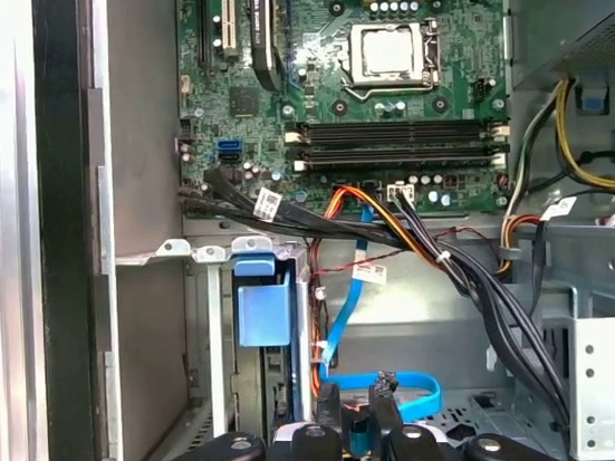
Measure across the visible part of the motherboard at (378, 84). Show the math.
Actual size ≈ 24.2 cm
Edges: (179, 84), (506, 84)
Apparent size = 506 − 179 = 327 px
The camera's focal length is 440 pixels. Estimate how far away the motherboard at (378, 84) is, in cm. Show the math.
Distance = focal length × actual size ÷ apparent size = 440 × 24.2 ÷ 327 = 32.6 cm
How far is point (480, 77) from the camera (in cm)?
32.5
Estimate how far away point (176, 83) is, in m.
0.331
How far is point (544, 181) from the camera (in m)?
0.337
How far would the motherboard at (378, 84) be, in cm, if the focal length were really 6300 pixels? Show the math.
Distance = focal length × actual size ÷ apparent size = 6300 × 24.2 ÷ 327 = 466.2 cm
